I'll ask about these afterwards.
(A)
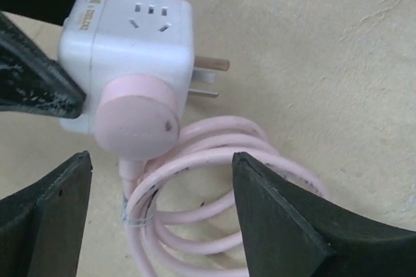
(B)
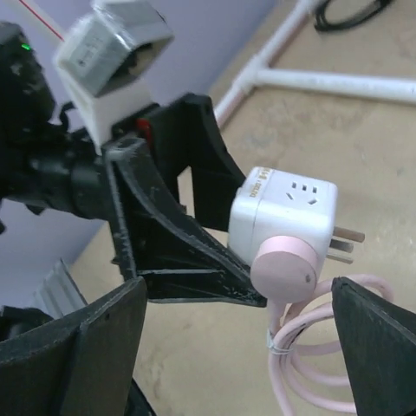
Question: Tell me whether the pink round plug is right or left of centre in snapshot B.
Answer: Right

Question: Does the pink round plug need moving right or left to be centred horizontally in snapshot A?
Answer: Right

